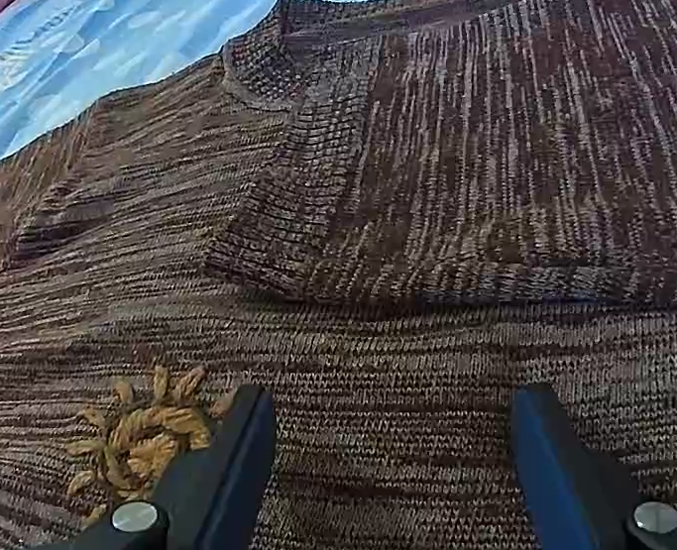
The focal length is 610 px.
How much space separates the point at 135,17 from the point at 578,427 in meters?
0.488

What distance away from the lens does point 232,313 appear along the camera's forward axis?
0.159m

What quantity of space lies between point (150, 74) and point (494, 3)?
8.24 inches

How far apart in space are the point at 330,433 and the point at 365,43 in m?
0.172

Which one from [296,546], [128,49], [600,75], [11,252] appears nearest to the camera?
[296,546]

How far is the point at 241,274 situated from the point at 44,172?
0.193m

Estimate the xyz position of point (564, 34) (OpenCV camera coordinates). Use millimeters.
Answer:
(79, -85, 192)

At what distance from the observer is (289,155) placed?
198 millimetres

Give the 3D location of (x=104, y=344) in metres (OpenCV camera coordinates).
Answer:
(-0.068, 0.020, 0.167)

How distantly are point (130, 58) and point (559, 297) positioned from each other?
0.356 meters

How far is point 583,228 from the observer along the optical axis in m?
0.132

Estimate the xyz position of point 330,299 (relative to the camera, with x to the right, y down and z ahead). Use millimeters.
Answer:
(-2, 6, 148)

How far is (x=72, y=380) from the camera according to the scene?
0.162m

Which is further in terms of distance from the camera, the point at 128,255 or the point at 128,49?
the point at 128,49

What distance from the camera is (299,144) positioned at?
0.200 m

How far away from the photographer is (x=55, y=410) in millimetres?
155

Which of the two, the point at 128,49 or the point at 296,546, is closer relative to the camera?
the point at 296,546

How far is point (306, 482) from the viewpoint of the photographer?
119 mm

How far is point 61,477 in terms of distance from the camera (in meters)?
0.138

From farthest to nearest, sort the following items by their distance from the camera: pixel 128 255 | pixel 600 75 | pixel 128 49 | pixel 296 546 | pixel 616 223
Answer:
pixel 128 49 → pixel 128 255 → pixel 600 75 → pixel 616 223 → pixel 296 546

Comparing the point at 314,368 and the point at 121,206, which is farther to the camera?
the point at 121,206

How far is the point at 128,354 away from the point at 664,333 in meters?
0.135

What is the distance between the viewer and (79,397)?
0.513ft
